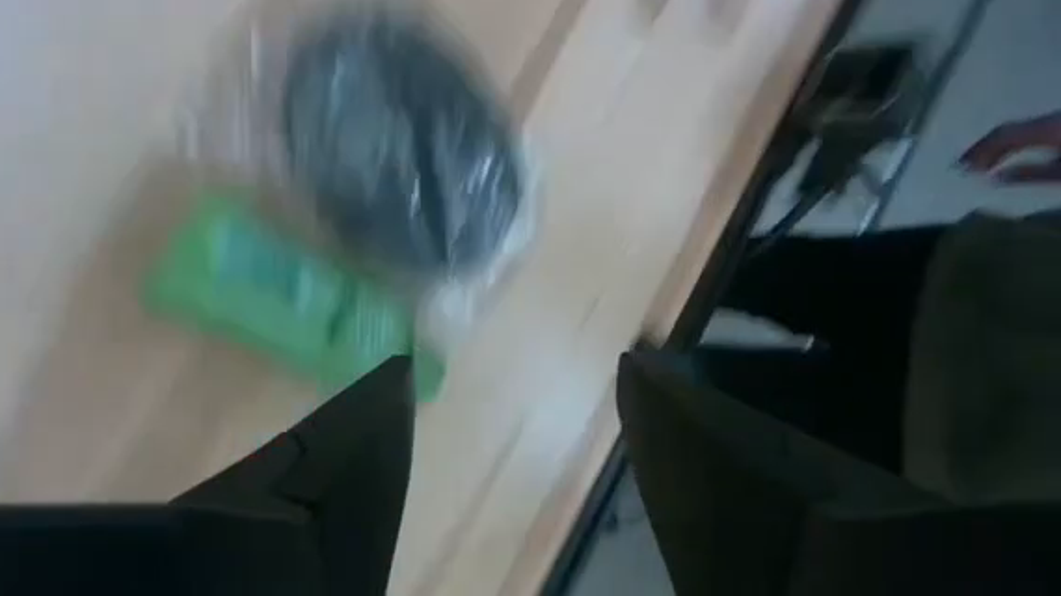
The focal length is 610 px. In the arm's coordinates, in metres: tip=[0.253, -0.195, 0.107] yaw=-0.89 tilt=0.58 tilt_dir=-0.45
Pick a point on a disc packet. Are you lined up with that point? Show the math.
Disc packet: pixel (401, 157)
Where the gripper would land: (351, 299)
Offset right in the image ~ 0.019 m
Offset up in the image ~ 0.045 m
Image right, in the arm's axes = (cos(yaw), sin(yaw)) = (cos(-0.89), sin(-0.89)) = (0.629, -0.777)
Image up, in the arm's axes = (-sin(yaw), cos(yaw)) = (0.777, 0.629)
Move = offset right * image right + offset up * image up = 0.019 * (0.629, -0.777) + 0.045 * (0.777, 0.629) = (0.047, 0.014) m
Goal = tip + move = (0.253, -0.195) + (0.047, 0.014) = (0.300, -0.181) m
Distance to move = sqrt(0.047**2 + 0.014**2) = 0.049 m
Lined up (within 0.02 m)? 0.049 >= 0.02, so no
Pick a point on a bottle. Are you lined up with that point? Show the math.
Bottle: pixel (283, 289)
Where the gripper would land: (351, 299)
Offset right in the image ~ -0.020 m
Offset up in the image ~ 0.005 m
Image right, in the arm's axes = (cos(yaw), sin(yaw)) = (cos(-0.89), sin(-0.89)) = (0.629, -0.777)
Image up, in the arm's axes = (-sin(yaw), cos(yaw)) = (0.777, 0.629)
Move = offset right * image right + offset up * image up = -0.020 * (0.629, -0.777) + 0.005 * (0.777, 0.629) = (-0.009, 0.019) m
Goal = tip + move = (0.253, -0.195) + (-0.009, 0.019) = (0.244, -0.176) m
Distance to move = sqrt((-0.009)**2 + 0.019**2) = 0.021 m
Lined up (within 0.02 m)? 0.021 >= 0.02, so no
